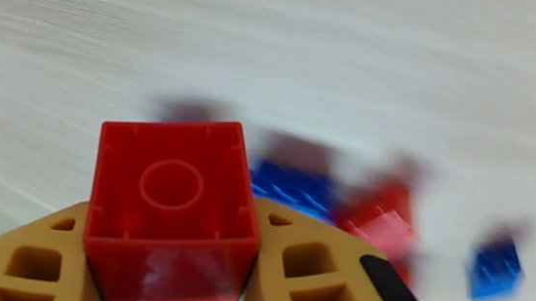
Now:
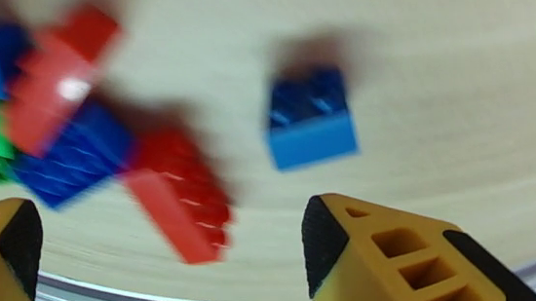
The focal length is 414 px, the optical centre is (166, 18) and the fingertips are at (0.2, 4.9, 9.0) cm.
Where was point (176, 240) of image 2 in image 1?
out of view
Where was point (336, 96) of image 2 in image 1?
[514, 260]
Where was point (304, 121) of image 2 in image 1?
[498, 273]
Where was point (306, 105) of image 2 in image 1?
[499, 263]
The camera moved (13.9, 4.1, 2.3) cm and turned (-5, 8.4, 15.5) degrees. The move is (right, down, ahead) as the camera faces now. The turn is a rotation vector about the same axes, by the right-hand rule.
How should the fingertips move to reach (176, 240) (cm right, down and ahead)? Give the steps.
Match in image 1: out of view, so can't triangulate
Depth by eye ≈ 16.5 cm
Right of the camera ≈ 0.4 cm
Down from the camera ≈ 10.0 cm
Offset = (right, down, depth) − fingertips = (0.4, 10.0, 16.5) − (0.2, 4.9, 9.0) = (0.2, 5.1, 7.5) cm
Would closing now pinch that exact spot? no
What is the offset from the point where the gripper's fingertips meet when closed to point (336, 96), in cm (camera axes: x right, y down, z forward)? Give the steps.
Match in image 1: (514, 260)
Lens distortion: too large to triangulate
Depth by eye ≈ 14.1 cm
Right of the camera ≈ 6.3 cm
Down from the camera ≈ 2.9 cm
Offset = (right, down, depth) − fingertips = (6.3, 2.9, 14.1) − (0.2, 4.9, 9.0) = (6.1, -2.0, 5.1) cm
Would closing now pinch that exact spot? no
